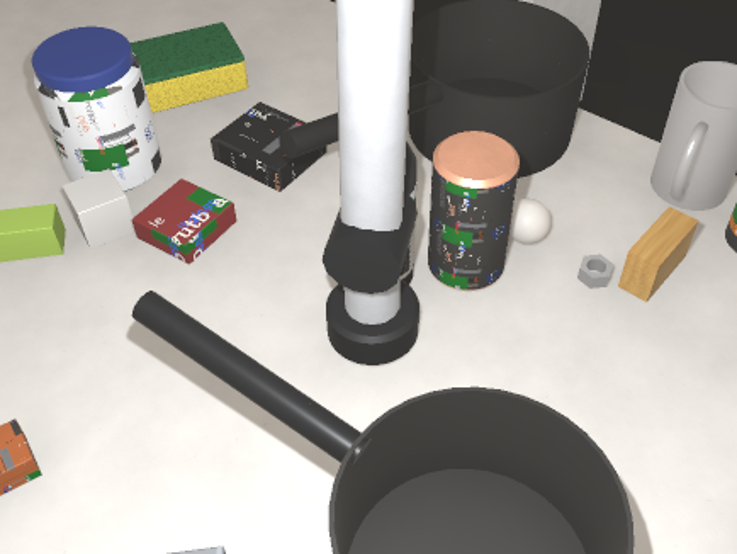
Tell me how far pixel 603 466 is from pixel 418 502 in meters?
0.14

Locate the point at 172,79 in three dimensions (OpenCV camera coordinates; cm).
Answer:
(-19.8, -20.0, 87.0)

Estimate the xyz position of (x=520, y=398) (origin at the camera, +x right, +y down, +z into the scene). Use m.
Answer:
(0.094, 0.075, 0.529)

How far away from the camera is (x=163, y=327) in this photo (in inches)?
21.41

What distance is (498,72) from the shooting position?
0.91 meters

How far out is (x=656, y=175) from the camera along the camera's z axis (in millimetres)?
787

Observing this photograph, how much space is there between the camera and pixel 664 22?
2.53 meters

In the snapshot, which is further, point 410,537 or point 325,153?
point 325,153

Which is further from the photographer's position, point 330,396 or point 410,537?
point 330,396

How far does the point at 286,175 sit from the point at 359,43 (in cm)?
33.8

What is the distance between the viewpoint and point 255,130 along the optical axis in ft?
2.70

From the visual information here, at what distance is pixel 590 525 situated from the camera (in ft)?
1.77

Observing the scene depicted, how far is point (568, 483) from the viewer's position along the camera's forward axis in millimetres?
550

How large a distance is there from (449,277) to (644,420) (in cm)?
19.0

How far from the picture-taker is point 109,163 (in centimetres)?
77.3

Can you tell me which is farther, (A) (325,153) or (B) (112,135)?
(A) (325,153)

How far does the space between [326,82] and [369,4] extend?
0.48m
